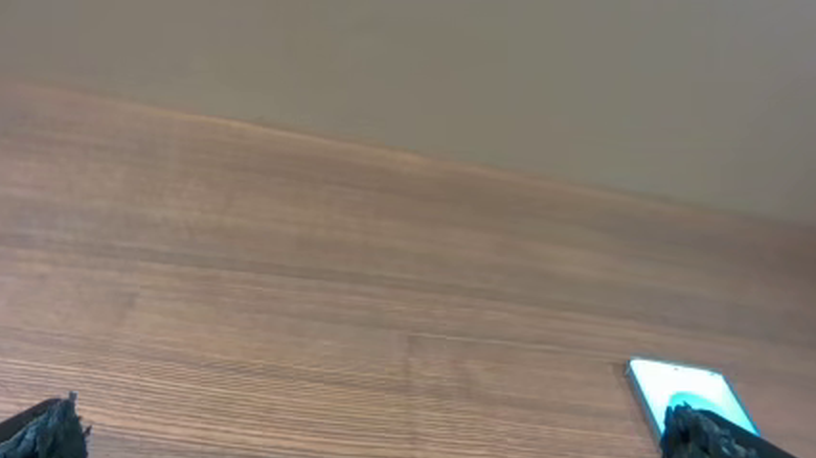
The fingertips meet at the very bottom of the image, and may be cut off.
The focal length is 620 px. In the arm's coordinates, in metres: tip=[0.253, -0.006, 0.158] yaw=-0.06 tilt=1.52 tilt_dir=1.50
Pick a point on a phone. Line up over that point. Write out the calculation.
Phone: at (667, 384)
Spot straight below the gripper: below the picture
Offset right in the picture: about 0.223 m
Offset up in the picture: about 0.224 m
Picture right, in the arm's axes = (cos(yaw), sin(yaw)) = (cos(-0.06), sin(-0.06)) = (0.998, -0.060)
Picture up, in the arm's axes = (-sin(yaw), cos(yaw)) = (0.060, 0.998)
Move = offset right * picture right + offset up * picture up = 0.223 * (0.998, -0.060) + 0.224 * (0.060, 0.998) = (0.236, 0.210) m
New position = tip + move = (0.253, -0.006) + (0.236, 0.210) = (0.489, 0.204) m
Length of the move = sqrt(0.236^2 + 0.210^2) = 0.316 m
Lined up before the move (within 0.02 m)? 0.316 >= 0.02, so no
